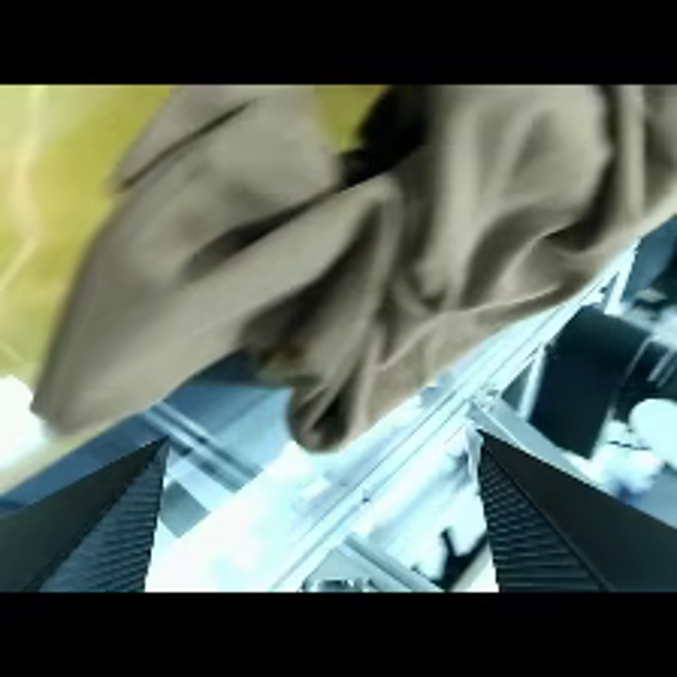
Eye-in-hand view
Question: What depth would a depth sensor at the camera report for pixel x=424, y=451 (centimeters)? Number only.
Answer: 54.0

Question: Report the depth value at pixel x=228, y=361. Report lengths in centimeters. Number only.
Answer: 34.0

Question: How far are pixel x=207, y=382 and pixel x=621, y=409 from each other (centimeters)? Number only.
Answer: 47.2

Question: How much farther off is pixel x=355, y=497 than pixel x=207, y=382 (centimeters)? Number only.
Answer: 15.9

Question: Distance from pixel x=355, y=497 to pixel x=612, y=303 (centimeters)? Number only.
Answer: 51.9

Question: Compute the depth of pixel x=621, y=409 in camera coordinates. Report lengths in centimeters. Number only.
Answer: 66.8

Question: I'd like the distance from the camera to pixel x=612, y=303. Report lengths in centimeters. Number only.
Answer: 86.5

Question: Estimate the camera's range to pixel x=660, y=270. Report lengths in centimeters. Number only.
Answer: 112.3

